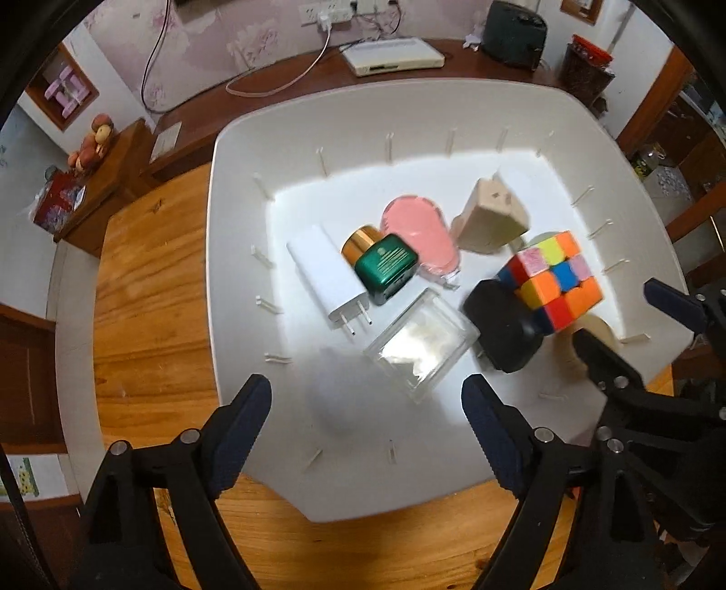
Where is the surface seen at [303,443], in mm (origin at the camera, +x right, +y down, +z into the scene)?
(-41, 95, 170)

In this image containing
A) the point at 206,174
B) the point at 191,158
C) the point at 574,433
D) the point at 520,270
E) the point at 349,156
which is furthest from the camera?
the point at 191,158

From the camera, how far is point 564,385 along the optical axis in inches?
6.67

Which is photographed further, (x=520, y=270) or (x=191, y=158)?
(x=191, y=158)

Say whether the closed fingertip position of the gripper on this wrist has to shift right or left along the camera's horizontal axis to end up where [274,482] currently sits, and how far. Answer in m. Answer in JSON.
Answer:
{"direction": "left", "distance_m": 0.044}

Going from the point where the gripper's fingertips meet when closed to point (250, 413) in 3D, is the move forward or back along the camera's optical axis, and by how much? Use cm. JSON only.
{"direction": "back", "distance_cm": 3.9}

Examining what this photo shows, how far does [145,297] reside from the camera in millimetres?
215

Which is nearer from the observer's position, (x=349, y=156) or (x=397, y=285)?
(x=397, y=285)

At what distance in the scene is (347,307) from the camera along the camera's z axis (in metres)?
0.161

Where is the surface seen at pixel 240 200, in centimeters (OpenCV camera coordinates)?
(-8.5, -7.1, 17.0)

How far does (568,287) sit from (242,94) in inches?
42.76

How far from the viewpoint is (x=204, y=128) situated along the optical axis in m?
0.688

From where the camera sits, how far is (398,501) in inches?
3.60

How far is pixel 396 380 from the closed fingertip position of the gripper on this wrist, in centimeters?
6.0

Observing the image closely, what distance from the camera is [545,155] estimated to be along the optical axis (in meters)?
0.221

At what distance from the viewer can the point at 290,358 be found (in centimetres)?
19.0

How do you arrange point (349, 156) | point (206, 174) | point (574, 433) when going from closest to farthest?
point (574, 433), point (349, 156), point (206, 174)

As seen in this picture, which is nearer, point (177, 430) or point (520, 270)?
point (520, 270)

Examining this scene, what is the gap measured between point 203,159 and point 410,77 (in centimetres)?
75.8

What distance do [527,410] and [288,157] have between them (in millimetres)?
262

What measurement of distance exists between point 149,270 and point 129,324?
0.060 m

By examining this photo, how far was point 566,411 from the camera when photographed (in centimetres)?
12.4

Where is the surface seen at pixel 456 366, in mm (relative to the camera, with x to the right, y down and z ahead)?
(64, 44, 184)

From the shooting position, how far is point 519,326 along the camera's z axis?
5.58 inches

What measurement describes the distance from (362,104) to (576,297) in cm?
19.5

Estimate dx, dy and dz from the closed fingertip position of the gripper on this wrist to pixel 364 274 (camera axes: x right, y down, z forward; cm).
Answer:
(0.0, -5.2, 3.6)

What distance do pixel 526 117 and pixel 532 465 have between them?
0.273 meters
